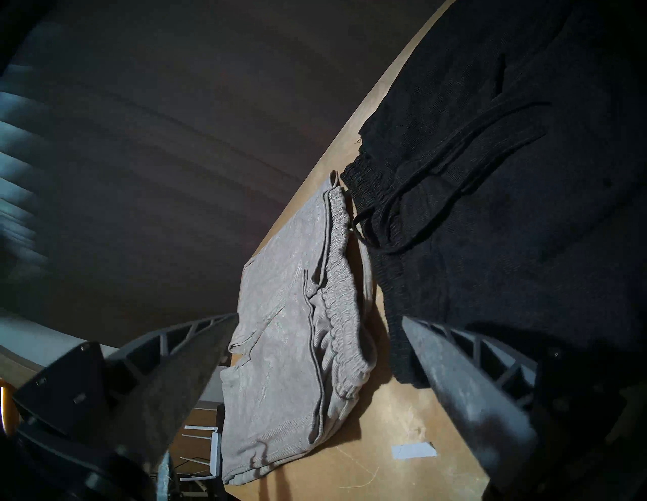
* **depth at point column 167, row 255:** 150.4 centimetres
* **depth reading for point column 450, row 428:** 15.3 centimetres
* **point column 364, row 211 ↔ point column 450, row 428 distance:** 21.1 centimetres
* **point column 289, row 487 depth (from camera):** 27.2 centimetres
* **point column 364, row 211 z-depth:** 27.0 centimetres
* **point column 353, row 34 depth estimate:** 71.7 centimetres
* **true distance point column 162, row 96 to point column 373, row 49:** 78.9 centimetres
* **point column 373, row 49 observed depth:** 75.5 centimetres
